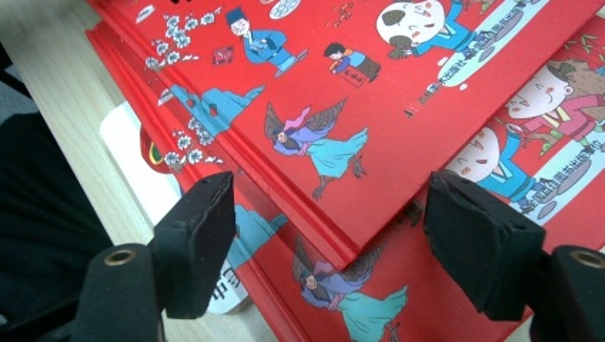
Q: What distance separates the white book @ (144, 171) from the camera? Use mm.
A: It's 151 mm away.
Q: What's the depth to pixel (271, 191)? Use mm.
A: 102 mm from the camera.
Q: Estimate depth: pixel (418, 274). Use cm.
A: I'd estimate 9.3 cm.
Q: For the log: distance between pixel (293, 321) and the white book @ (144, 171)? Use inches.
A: approx 4.0 in
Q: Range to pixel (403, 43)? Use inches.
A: Estimated at 4.4 in.
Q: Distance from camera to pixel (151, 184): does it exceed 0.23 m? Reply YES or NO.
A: NO
